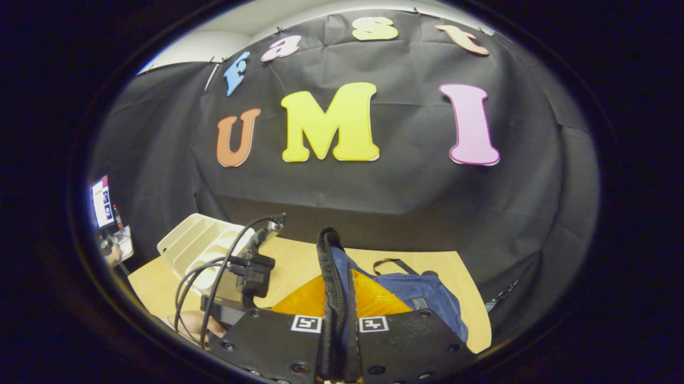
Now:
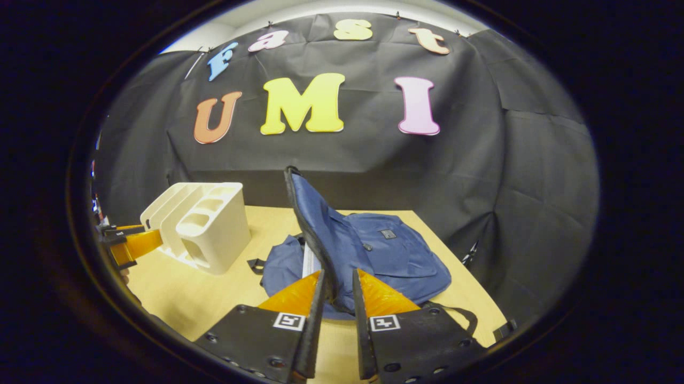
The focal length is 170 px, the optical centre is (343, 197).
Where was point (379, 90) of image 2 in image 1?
[421, 104]
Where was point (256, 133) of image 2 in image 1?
[278, 160]
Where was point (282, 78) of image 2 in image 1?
[301, 92]
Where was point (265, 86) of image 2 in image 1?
[283, 102]
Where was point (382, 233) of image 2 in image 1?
[413, 301]
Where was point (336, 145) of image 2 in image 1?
[372, 179]
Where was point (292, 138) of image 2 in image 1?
[318, 168]
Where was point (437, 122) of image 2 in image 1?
[496, 148]
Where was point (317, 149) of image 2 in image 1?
[348, 182]
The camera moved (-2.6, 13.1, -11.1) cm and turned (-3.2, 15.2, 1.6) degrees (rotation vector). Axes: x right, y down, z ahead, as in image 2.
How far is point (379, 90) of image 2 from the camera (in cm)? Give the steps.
Same point in image 1: (421, 104)
Lens distortion: too large to triangulate
Depth ≈ 54.3 cm
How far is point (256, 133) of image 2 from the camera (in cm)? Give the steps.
Same point in image 1: (278, 160)
Lens distortion: too large to triangulate
Depth ≈ 61.9 cm
